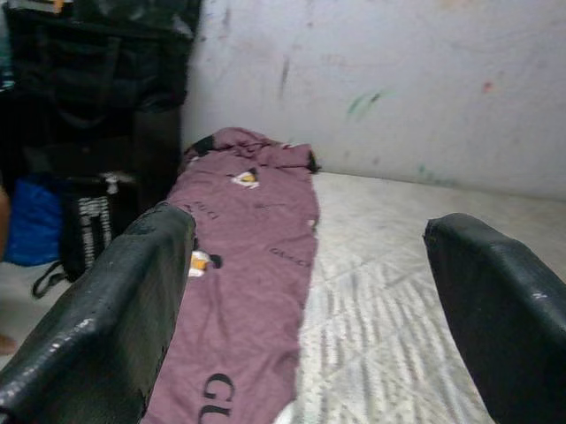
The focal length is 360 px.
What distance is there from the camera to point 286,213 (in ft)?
3.289

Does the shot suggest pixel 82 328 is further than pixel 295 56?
No

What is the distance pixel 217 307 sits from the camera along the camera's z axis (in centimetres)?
64.6

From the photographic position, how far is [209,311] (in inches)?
25.09

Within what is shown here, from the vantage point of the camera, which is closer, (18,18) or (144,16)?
(18,18)

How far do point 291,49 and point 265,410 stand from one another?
1169mm

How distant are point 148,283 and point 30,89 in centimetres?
119.9

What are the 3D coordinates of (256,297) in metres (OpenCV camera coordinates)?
(-0.049, 0.167, 0.682)

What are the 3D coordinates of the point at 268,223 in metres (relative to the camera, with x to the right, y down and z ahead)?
(-0.036, 0.038, 0.953)

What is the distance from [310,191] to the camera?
3.804 feet

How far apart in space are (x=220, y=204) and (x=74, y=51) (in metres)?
0.556

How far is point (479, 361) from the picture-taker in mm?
78

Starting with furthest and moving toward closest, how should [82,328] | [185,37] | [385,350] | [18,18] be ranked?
[185,37]
[18,18]
[385,350]
[82,328]

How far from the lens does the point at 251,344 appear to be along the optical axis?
0.573m

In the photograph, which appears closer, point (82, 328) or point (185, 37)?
point (82, 328)

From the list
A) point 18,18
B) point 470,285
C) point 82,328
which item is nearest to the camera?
point 82,328

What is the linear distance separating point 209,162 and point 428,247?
1.206 metres

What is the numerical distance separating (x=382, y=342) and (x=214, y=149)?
37.28 inches

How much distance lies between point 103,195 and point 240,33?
73.4 centimetres

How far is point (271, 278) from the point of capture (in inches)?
29.19

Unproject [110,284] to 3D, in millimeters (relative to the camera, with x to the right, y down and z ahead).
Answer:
(-29, 13, 61)

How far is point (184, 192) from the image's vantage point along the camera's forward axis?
1071mm

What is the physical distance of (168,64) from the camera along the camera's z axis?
3.365 feet
